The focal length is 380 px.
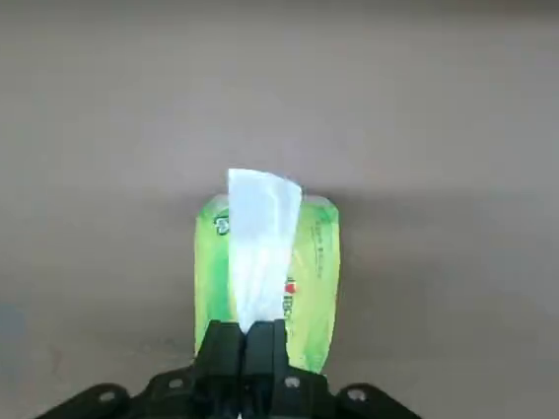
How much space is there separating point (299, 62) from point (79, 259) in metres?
0.26

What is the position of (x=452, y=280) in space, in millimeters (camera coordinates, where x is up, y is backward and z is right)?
(-62, -330, 149)

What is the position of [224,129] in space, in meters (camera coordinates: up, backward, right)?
(0.067, -0.324, -0.047)

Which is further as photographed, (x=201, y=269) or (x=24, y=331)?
(x=24, y=331)

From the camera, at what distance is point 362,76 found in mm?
319

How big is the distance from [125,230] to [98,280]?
0.174 feet

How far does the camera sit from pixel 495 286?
1.083 feet

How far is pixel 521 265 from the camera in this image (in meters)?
0.33

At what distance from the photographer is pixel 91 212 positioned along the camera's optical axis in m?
0.33

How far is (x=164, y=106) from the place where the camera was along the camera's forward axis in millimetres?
323

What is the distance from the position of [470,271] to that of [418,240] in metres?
0.05

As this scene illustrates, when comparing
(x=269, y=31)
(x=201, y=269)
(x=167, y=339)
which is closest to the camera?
(x=201, y=269)

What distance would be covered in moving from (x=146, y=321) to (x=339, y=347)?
174 millimetres

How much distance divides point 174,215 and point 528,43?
0.33 metres

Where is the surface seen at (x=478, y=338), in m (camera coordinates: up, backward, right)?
(-0.114, -0.334, 0.175)

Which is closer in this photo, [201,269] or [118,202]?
[201,269]

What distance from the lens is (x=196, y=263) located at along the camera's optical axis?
0.936 feet

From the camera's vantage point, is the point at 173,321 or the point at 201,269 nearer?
the point at 201,269

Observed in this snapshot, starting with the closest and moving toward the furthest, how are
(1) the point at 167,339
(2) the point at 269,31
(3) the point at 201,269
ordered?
(3) the point at 201,269 → (2) the point at 269,31 → (1) the point at 167,339

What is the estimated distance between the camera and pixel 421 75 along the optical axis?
0.32 m

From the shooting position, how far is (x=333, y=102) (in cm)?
32.1

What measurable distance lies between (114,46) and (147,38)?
0.03 m

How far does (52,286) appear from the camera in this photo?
33.6 cm
